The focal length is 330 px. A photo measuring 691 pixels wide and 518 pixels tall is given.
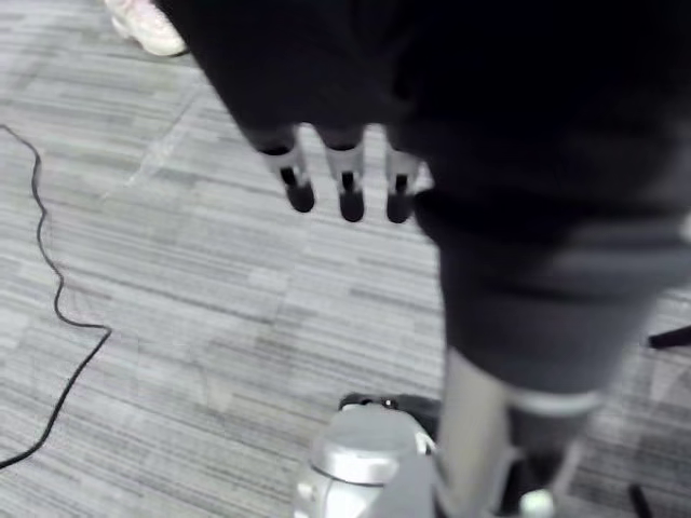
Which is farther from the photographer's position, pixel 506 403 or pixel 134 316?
pixel 134 316

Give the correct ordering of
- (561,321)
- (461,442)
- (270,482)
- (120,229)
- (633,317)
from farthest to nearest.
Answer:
(120,229)
(270,482)
(461,442)
(633,317)
(561,321)

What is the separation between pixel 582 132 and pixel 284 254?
2.204ft

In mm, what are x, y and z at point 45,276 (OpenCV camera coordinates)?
(-692, 17, 731)

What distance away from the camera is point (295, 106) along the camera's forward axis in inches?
3.21

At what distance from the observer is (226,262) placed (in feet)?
2.327

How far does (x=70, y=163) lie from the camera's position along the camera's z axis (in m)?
0.826

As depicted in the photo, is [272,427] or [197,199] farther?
[197,199]

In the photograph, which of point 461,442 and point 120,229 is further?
point 120,229

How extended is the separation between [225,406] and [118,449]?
0.209 metres

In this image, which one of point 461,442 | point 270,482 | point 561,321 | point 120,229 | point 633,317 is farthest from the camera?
point 120,229

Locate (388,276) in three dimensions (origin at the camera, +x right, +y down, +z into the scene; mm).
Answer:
(69, 16, 665)

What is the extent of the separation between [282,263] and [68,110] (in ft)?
2.538

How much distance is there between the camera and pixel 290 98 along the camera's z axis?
0.080 m

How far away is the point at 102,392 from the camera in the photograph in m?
0.640

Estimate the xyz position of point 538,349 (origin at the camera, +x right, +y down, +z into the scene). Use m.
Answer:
(0.046, 0.020, 0.082)

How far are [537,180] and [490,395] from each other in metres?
0.059

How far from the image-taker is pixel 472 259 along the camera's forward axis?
0.077m

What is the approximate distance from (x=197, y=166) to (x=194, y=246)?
21.3cm

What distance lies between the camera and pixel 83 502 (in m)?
0.577

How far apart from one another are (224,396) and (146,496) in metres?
0.204

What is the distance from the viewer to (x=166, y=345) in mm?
661

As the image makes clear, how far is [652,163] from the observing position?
0.077 meters
